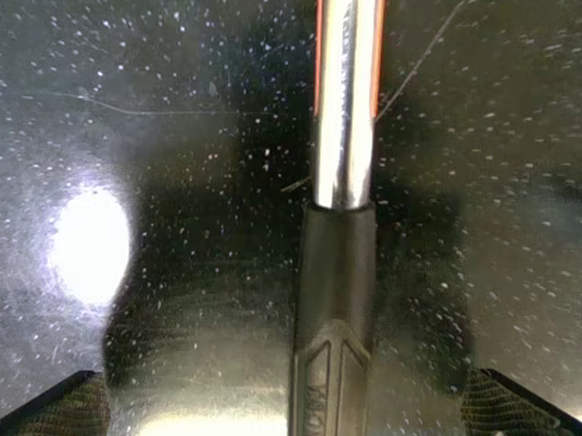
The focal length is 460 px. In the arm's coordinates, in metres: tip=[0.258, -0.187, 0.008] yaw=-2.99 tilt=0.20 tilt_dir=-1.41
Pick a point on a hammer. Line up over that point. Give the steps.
Hammer: pixel (337, 263)
Going straight down, the gripper lands at: (287, 370)
Offset right in the image ≈ 0.009 m
Offset up in the image ≈ 0.030 m
Image right, in the arm's axes = (cos(yaw), sin(yaw)) = (cos(-2.99), sin(-2.99)) = (-0.989, -0.151)
Image up, in the arm's axes = (-sin(yaw), cos(yaw)) = (0.151, -0.989)
Move = offset right * image right + offset up * image up = 0.009 * (-0.989, -0.151) + 0.030 * (0.151, -0.989) = (-0.004, -0.031) m
Goal = tip + move = (0.258, -0.187) + (-0.004, -0.031) = (0.254, -0.218) m
Distance to move = sqrt((-0.004)^2 + (-0.031)^2) = 0.031 m
Already lined up (within 0.02 m)? 0.031 >= 0.02, so no
